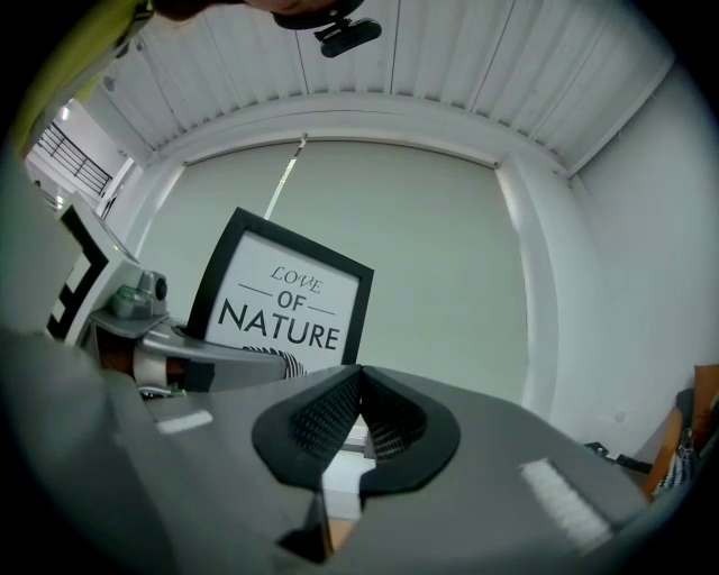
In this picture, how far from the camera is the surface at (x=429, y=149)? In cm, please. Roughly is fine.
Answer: 113 cm.
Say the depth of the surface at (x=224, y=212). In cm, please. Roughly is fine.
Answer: About 98 cm.
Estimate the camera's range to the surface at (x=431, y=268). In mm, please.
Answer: Approximately 858 mm.
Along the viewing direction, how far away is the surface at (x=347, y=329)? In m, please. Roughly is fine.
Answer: Looks like 0.17 m.
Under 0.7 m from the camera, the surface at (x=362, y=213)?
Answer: no
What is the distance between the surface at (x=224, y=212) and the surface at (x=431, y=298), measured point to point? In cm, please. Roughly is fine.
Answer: Approximately 149 cm.
